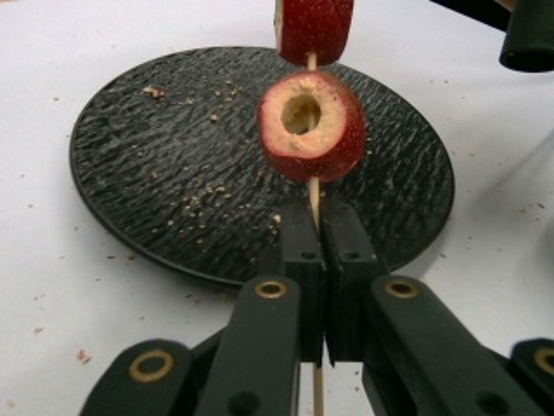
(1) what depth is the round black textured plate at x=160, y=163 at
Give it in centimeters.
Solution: 19.9cm.
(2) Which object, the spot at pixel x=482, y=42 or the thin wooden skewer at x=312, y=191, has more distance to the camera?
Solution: The spot at pixel x=482, y=42.
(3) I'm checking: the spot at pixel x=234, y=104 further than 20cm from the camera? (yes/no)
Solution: Yes.
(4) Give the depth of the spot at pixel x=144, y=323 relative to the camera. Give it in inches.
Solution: 6.0in.
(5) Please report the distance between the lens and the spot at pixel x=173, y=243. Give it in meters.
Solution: 0.156m.
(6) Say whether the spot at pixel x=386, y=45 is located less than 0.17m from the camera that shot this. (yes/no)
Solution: No.
